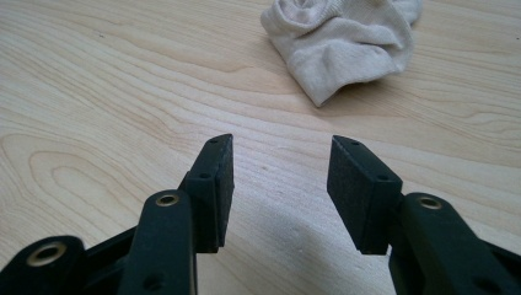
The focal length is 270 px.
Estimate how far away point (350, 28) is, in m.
0.161
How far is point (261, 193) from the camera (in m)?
0.138
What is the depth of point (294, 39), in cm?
17.5
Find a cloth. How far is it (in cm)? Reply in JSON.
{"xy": [342, 39], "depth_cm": 16.4}
